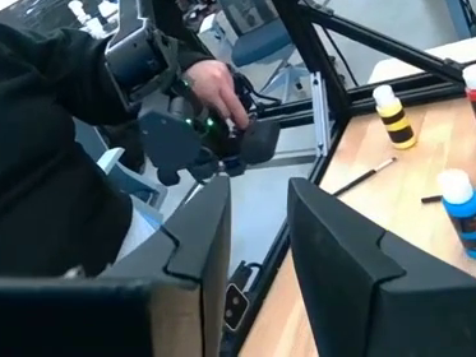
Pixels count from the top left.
Camera's-eye view: which sideways move, right or left, would carry the gripper clear of the white cap at pixel (453, 179)? Answer: left
If the white cap at pixel (453, 179) slid sideways at a constant speed, which way, right or left, would get it out of the photo sooner? Answer: right
